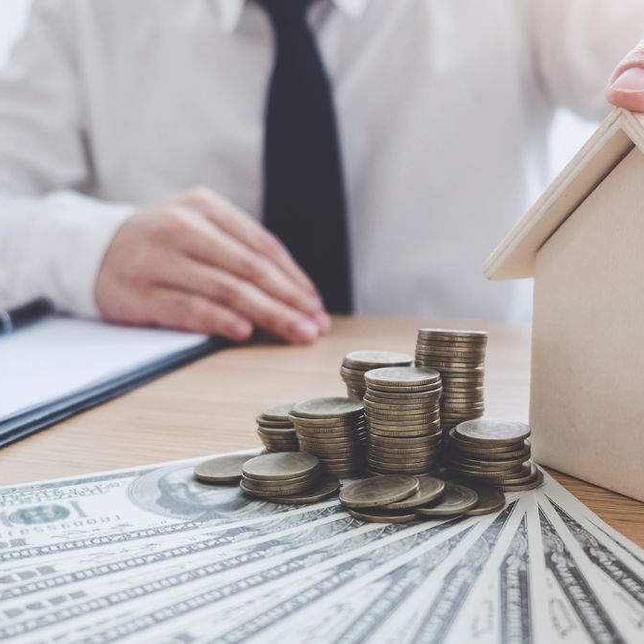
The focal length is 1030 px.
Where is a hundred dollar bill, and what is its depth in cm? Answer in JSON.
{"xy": [50, 520], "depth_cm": 29.5}
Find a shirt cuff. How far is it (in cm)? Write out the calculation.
Pixel: (76, 246)
Edge pixels: (67, 311), (84, 194)
Size in pixels = sqrt((84 - 67)**2 + (311 - 194)**2) = 118 px
Real size ~ 6.9 cm
Depth = focal length * real size / size in pixels = 1030 * 6.9 / 118 = 60.2 cm
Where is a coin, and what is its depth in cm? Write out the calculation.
Pixel: (378, 491)
Edge pixels: (339, 498), (419, 483)
Size in pixels = sqrt((419 - 339)**2 + (498 - 483)**2) = 81 px
Real size ~ 2.4 cm
Depth = focal length * real size / size in pixels = 1030 * 2.4 / 81 = 30.5 cm
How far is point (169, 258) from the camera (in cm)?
56.0
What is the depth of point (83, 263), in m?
0.582
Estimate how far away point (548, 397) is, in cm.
34.1
